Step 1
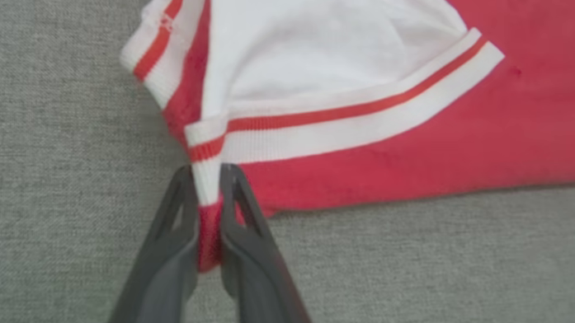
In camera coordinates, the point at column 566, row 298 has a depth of 0.186 m.
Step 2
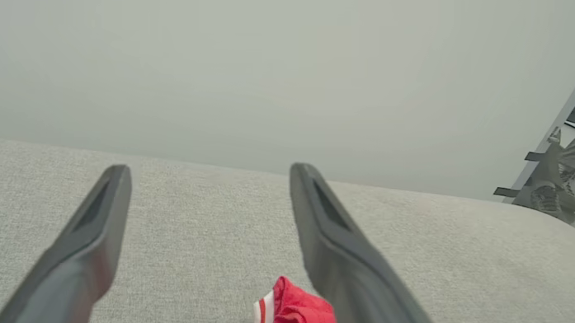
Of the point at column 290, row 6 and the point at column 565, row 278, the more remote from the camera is the point at column 290, row 6.
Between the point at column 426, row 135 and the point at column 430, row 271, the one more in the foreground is the point at column 430, row 271.
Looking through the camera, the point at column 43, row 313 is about 0.059 m away.
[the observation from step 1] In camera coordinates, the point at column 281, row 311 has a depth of 0.067 m.
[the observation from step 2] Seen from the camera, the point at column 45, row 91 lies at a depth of 0.600 m.
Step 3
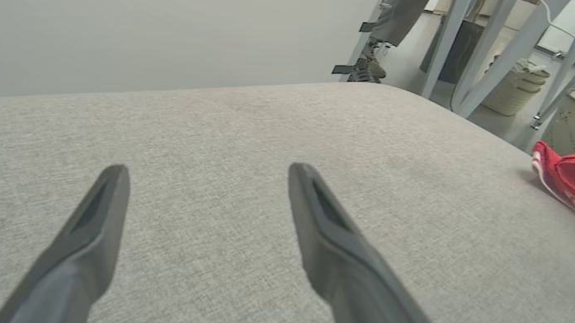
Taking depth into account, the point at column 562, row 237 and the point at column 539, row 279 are 0.086 m apart.
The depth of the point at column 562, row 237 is 0.362 m.
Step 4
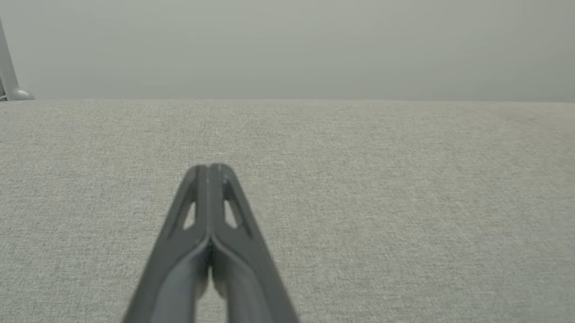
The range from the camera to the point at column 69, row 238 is 0.256 m.
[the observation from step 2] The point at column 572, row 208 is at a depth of 1.883 m.
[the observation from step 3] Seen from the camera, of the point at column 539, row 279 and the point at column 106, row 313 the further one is the point at column 539, row 279.
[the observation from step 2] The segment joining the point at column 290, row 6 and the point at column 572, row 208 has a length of 1.723 m.
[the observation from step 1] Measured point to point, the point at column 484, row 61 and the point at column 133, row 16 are 0.148 m apart.
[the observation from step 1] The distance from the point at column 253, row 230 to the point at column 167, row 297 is 0.028 m.
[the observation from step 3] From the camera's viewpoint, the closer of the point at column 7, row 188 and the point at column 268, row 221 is the point at column 7, row 188.
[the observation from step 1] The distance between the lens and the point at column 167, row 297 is 0.065 m.
